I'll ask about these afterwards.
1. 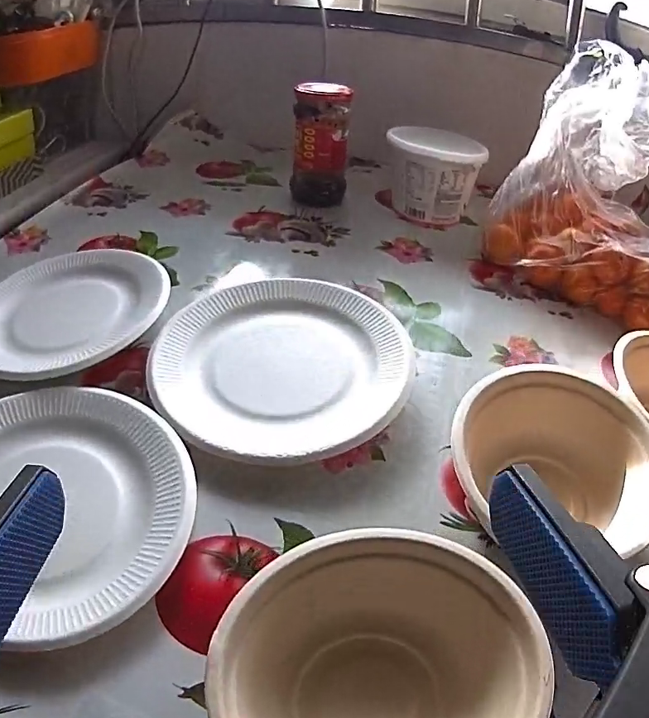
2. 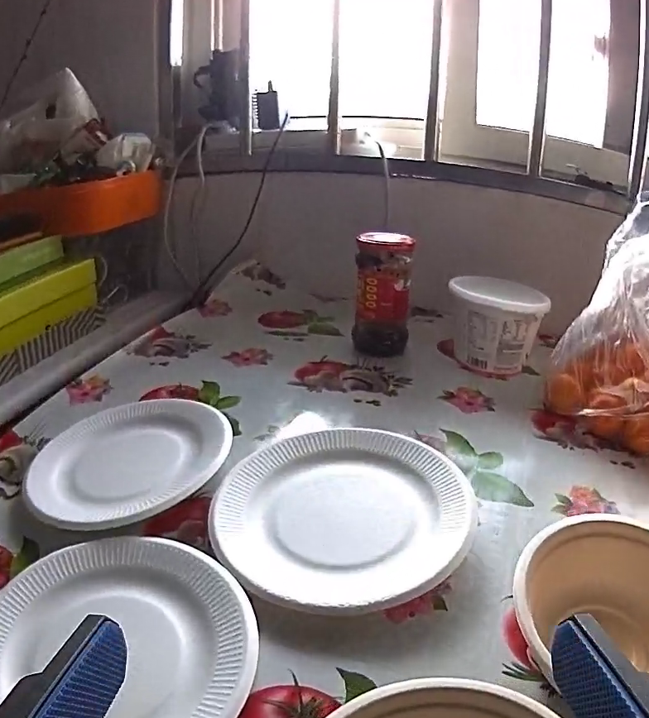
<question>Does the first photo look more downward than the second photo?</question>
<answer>yes</answer>
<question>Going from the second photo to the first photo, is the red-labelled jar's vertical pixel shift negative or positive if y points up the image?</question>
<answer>positive</answer>
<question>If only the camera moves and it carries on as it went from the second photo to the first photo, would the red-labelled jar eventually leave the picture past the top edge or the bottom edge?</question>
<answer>the top edge</answer>
